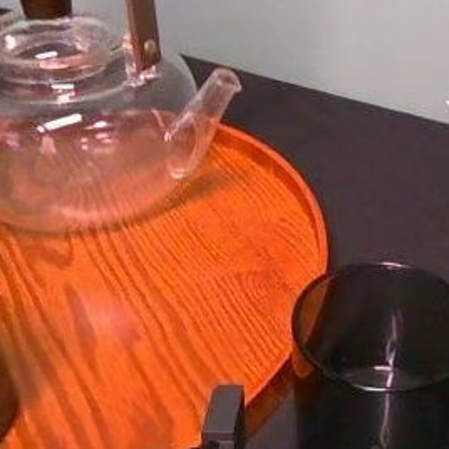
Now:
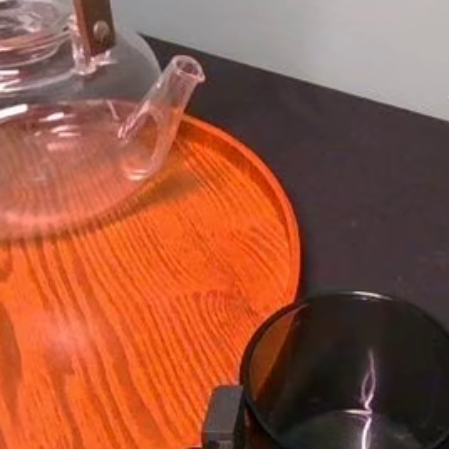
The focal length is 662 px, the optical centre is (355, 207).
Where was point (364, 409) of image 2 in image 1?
[387, 365]
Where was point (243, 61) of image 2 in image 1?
[256, 72]
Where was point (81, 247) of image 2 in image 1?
[131, 237]
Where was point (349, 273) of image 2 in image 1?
[368, 254]
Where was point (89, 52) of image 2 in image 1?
[140, 67]
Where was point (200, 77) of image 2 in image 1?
[237, 87]
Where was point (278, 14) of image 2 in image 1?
[289, 29]
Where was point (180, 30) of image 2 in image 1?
[196, 45]
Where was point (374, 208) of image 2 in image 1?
[385, 200]
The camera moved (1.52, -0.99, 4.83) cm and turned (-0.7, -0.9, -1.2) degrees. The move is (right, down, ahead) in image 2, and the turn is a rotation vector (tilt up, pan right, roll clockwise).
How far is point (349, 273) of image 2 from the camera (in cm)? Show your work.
Match in image 1: (368, 254)
Lens distortion: small
Without the rotation = (368, 254) rotated by (0.7, 0.9, 1.2) degrees = (377, 246)
Parallax in x = 377 − 349 = 28 px
Pixels from centre = 377 − 355 = 22 px
Depth = (focal length × move right − pixels from centre × move ahead) ÷ parallax = (662 × 1.52 − 22 × 4.83) ÷ 28 = (1006.24 − 106.26) ÷ 28 = 899.98 ÷ 28 = 32.1 cm
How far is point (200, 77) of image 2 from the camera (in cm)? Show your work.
Match in image 1: (237, 87)
Lens distortion: small
Without the rotation = (237, 87) rotated by (0.7, 0.9, 1.2) degrees = (250, 77)
Parallax in x = 250 − 200 = 50 px
Pixels from centre = 250 − 355 = -105 px
Depth = (focal length × move right − pixels from centre × move ahead) ÷ parallax = (662 × 1.52 − (-105) × 4.83) ÷ 50 = (1006.24 − (-507.15)) ÷ 50 = 1513.39 ÷ 50 = 30.3 cm
